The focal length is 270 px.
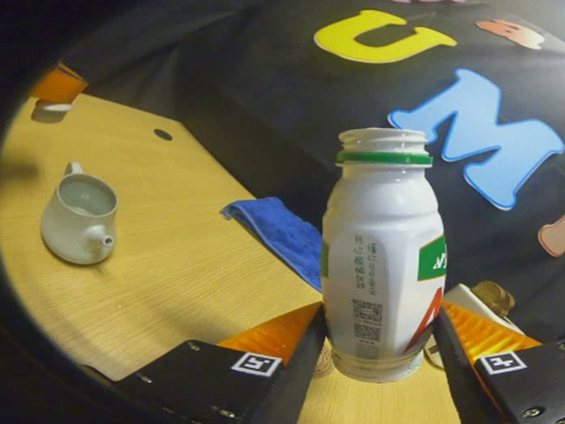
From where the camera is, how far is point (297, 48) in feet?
1.879

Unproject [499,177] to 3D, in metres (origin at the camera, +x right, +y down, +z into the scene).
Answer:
(0.426, -0.093, 0.403)

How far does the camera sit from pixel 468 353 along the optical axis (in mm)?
67

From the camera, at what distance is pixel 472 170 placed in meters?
0.429

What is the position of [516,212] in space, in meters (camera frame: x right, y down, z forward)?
(0.469, -0.008, 0.390)

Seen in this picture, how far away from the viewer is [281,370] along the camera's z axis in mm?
76

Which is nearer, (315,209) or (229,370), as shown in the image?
(229,370)

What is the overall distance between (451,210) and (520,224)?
0.545 feet

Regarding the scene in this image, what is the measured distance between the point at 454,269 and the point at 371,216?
1.649 feet

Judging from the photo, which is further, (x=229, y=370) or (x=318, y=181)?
(x=318, y=181)

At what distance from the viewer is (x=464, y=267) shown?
0.447 m

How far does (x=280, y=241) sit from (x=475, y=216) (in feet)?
1.268

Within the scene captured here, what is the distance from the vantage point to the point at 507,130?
389 millimetres

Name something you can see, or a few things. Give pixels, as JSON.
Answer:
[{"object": "teapot", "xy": [78, 220]}, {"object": "pale wood-grain table", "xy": [181, 270]}, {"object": "water bottle", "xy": [383, 262]}]

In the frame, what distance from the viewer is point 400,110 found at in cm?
48.5

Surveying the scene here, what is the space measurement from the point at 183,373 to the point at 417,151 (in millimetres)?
126

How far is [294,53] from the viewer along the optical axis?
578 mm
